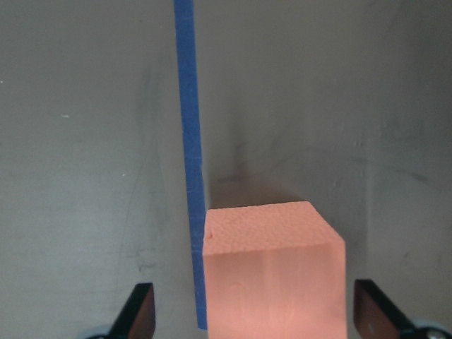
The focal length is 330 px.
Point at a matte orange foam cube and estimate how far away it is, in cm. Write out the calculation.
Position in the image: (275, 257)
Endpoints: (205, 272), (345, 269)
Apparent size = √((345 − 205)² + (272 − 269)²) = 140 px
Actual size ≈ 5.7 cm
Distance = focal length × actual size / apparent size = 330 × 5.7 / 140 = 13.4 cm
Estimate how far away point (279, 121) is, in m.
0.181
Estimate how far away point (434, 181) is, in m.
0.189
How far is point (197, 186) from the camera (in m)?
0.188
